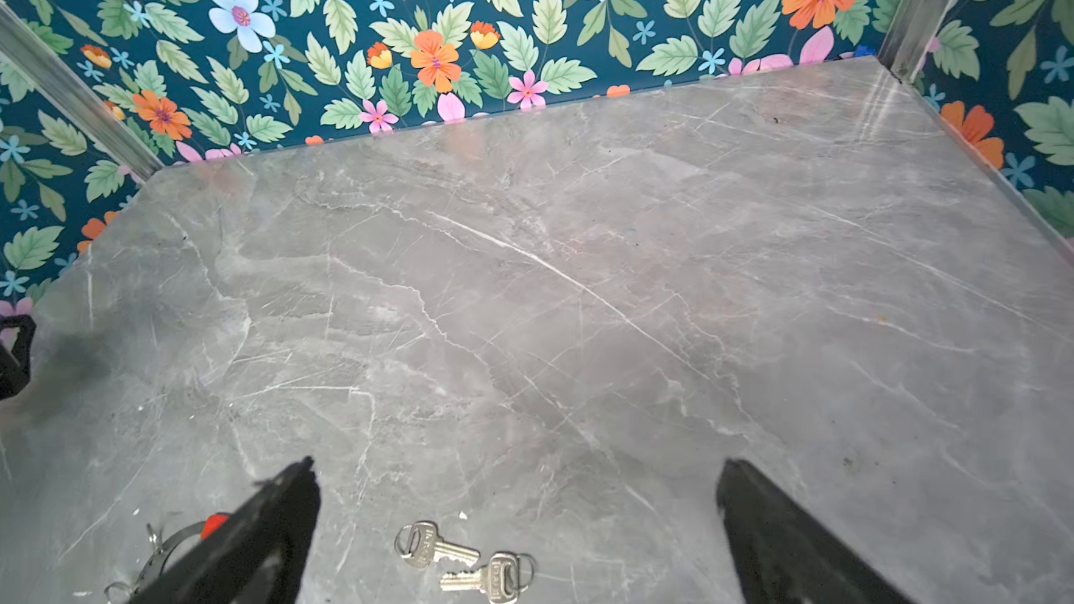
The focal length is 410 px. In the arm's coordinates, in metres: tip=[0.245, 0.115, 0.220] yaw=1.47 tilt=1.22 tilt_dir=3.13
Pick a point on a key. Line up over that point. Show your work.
Key: pixel (495, 581)
Where the gripper would land: (598, 580)
Gap right in the image ≈ -0.064 m
Gap up in the image ≈ 0.002 m
Image right, in the arm's axes = (cos(yaw), sin(yaw)) = (cos(1.47), sin(1.47)) = (0.101, 0.995)
Image up, in the arm's axes = (-sin(yaw), cos(yaw)) = (-0.995, 0.101)
Move = gap right * image right + gap up * image up = -0.064 * (0.101, 0.995) + 0.002 * (-0.995, 0.101) = (-0.008, -0.063) m
New position = tip + move = (0.245, 0.115) + (-0.008, -0.063) = (0.237, 0.052) m
Length of the move = sqrt((-0.008)^2 + (-0.063)^2) = 0.064 m
Lined up before moving (within 0.02 m)? 0.064 >= 0.02, so no
